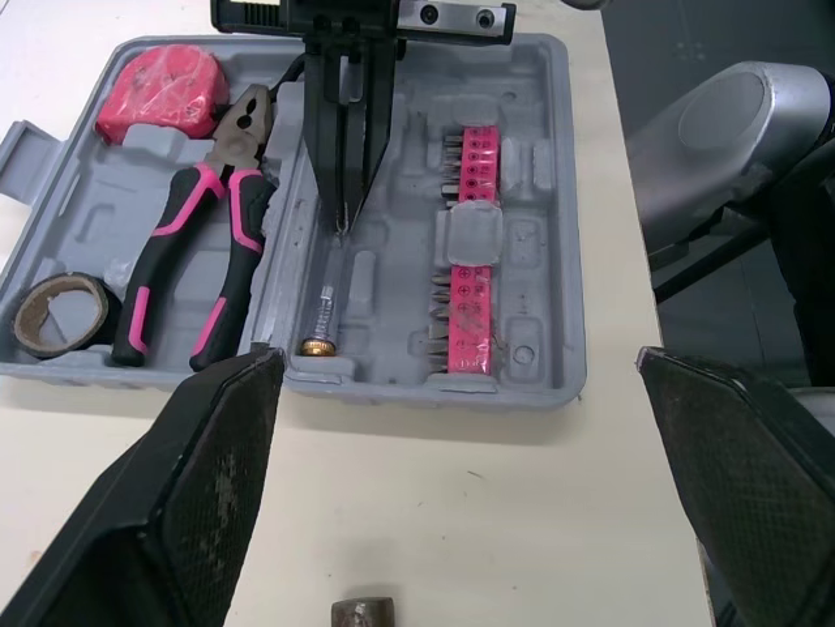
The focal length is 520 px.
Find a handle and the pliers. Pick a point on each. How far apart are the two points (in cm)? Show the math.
Handle: pixel (196, 186), depth: about 23.0 cm
Pliers: pixel (230, 166), depth: about 24.2 cm
Gap in the image plane: about 1.6 cm
Depth gap = 24.2 - 23.0 = 1.2 cm
Straight-line distance = sqrt(gap in the image plane^2 + depth gap^2) = sqrt(1.6^2 + 1.2^2) = 2.0 cm
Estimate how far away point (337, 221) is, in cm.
22.4
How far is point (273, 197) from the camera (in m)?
0.230
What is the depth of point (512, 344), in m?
0.206
